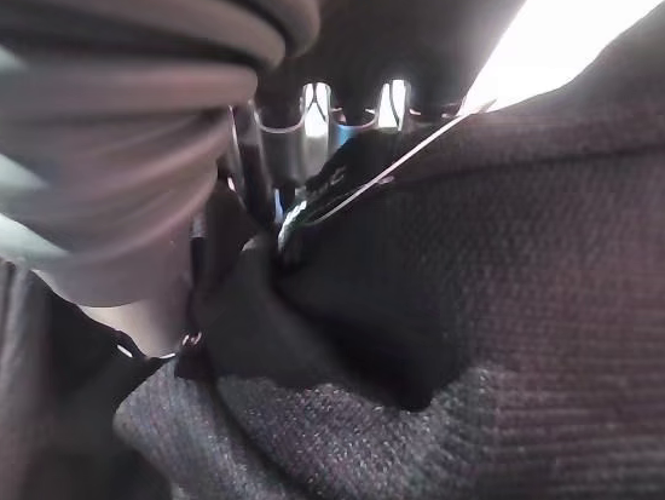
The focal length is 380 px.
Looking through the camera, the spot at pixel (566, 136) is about 68 mm away.
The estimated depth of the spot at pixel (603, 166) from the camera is 69 mm.
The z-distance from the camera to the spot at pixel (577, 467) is 65 mm.
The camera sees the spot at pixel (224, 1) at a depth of 53 mm.
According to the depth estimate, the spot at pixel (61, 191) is 54 mm from the camera.
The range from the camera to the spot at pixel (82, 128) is 51 mm.
